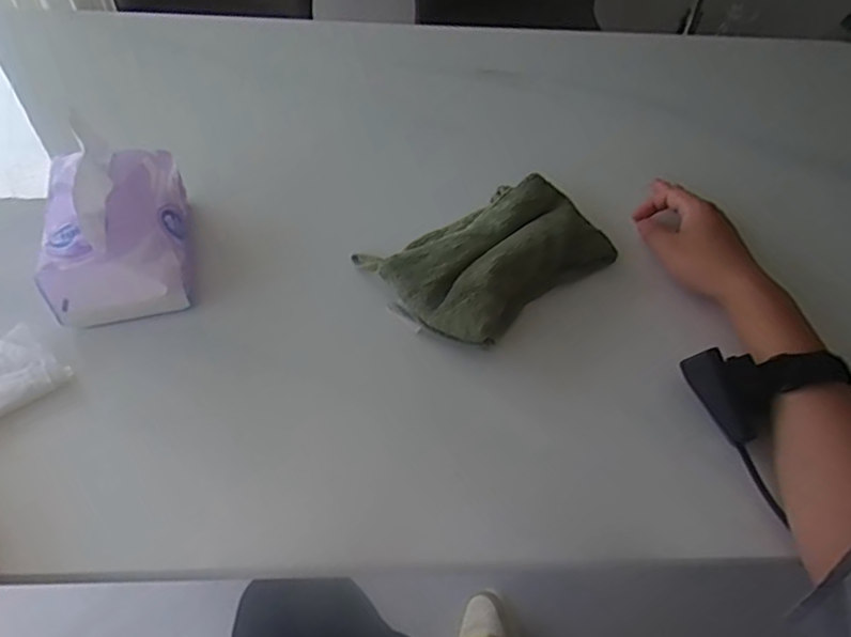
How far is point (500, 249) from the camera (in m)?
0.52
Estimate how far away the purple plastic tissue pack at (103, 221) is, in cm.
50.2
